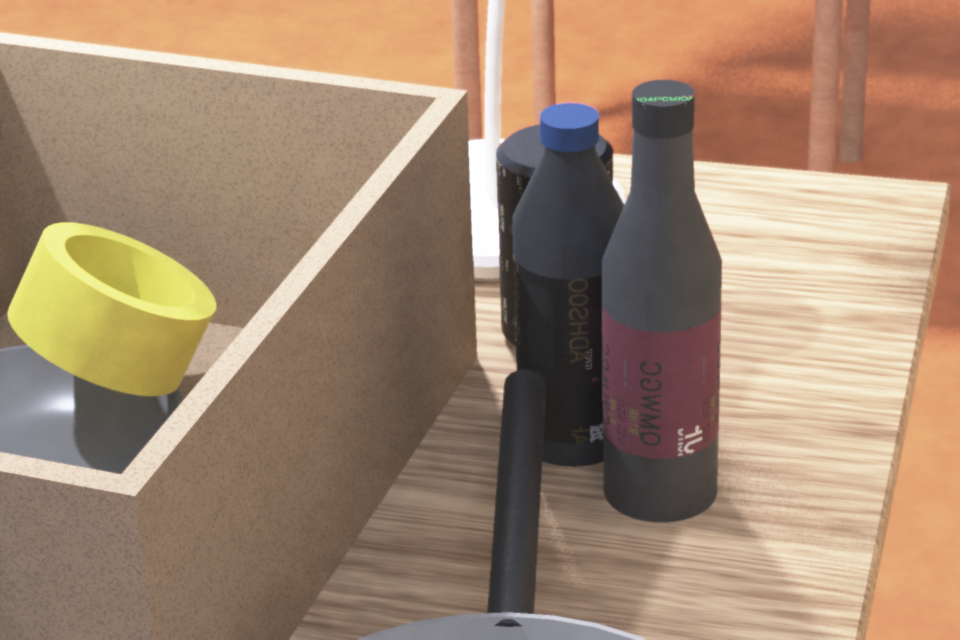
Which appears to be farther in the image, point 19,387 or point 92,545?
point 19,387

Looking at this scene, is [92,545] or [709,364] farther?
[709,364]

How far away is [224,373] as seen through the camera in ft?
3.53

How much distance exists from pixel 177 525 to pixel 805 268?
56.2 centimetres

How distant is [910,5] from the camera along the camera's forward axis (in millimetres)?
3350

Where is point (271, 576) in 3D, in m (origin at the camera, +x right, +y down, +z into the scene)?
(-0.099, 0.121, 1.151)

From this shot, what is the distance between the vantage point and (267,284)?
1.41m

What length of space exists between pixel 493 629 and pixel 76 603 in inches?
7.80

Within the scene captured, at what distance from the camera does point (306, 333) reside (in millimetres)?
1148

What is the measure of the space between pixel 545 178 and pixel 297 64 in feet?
6.72

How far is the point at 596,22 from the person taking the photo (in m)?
3.33

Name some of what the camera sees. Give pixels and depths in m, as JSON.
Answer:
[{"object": "bottle", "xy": [565, 280], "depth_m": 1.246}]

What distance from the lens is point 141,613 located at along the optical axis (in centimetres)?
102.8

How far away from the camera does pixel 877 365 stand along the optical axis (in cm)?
138.3

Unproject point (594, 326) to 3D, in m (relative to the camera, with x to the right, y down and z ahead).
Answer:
(0.059, 0.003, 1.262)

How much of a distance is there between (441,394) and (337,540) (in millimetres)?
150

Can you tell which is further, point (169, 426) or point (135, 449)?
point (135, 449)

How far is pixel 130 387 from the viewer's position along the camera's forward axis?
128.2 cm
